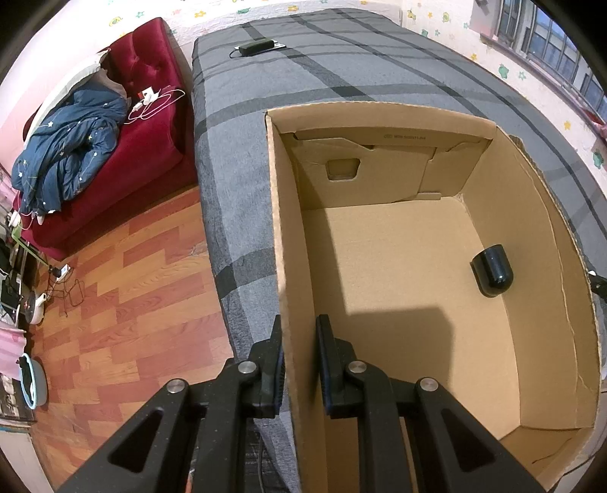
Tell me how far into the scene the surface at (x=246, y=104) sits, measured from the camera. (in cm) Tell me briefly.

Around 34.4cm.

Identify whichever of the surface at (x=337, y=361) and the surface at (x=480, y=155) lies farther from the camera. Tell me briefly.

The surface at (x=480, y=155) is the farther one.

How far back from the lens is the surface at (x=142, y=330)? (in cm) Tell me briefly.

Depth: 78.4cm.

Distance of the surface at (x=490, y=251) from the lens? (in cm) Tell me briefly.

Depth: 16.4cm.

